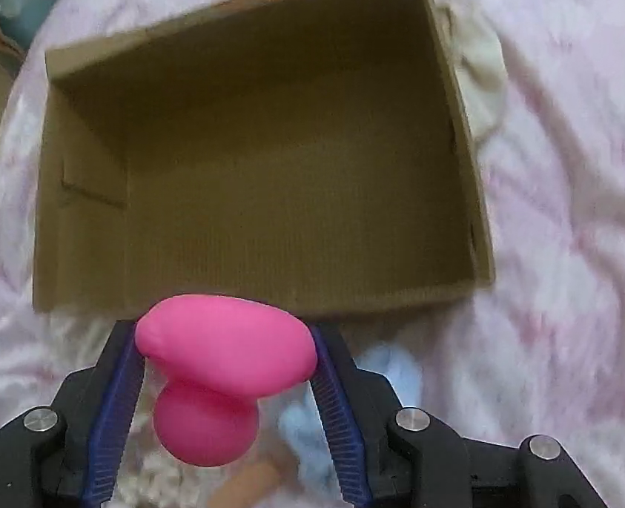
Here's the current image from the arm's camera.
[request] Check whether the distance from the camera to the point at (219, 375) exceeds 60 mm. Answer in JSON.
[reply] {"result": true}
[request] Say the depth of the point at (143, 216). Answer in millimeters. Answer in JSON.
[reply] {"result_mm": 373}
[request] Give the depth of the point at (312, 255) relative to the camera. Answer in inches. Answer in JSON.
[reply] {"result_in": 12.8}
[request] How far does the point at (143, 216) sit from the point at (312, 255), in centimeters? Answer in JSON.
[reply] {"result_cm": 15.6}
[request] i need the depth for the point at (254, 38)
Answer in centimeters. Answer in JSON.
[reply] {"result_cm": 28.4}
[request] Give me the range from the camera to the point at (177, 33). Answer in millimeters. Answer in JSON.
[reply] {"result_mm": 267}
